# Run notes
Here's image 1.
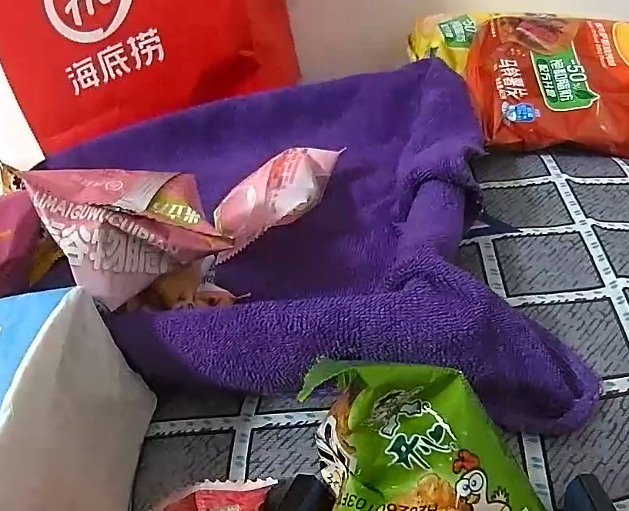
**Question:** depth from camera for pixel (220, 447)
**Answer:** The estimated depth of pixel (220, 447) from the camera is 13.5 centimeters.

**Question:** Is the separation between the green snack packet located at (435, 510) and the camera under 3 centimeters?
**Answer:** No

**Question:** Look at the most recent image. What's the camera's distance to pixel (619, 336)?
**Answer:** The estimated depth of pixel (619, 336) from the camera is 12.5 centimeters.

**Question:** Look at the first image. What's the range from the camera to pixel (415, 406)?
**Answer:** Pixel (415, 406) appears at a camera distance of 9.6 centimeters.

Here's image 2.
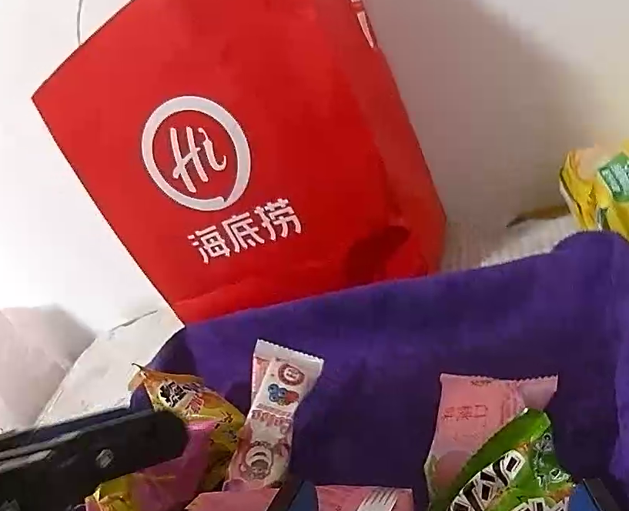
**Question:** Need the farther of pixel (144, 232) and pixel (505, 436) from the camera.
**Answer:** Between pixel (505, 436) and pixel (144, 232), the one that lies farther from the camera is pixel (144, 232).

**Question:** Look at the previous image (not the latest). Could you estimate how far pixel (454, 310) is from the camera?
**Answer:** The estimated depth of pixel (454, 310) from the camera is 11.0 centimeters.

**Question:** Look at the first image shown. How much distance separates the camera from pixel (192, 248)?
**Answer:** The distance between the camera and pixel (192, 248) comes out to 14.1 centimeters.

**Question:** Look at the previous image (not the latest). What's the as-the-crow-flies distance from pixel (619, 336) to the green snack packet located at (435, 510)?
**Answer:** Measured in 3D, the distance from pixel (619, 336) to the green snack packet located at (435, 510) is 9.0 centimeters.

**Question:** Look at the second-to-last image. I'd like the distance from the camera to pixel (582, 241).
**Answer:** Relative to the camera, pixel (582, 241) sits at a depth of 16.6 centimeters.

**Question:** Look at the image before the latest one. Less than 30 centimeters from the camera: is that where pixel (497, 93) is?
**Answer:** Yes

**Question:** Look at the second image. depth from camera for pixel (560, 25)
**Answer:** From the lens, pixel (560, 25) is about 29.8 centimeters away.

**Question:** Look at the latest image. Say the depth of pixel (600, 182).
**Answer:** Pixel (600, 182) has a depth from the camera of 25.5 centimeters.

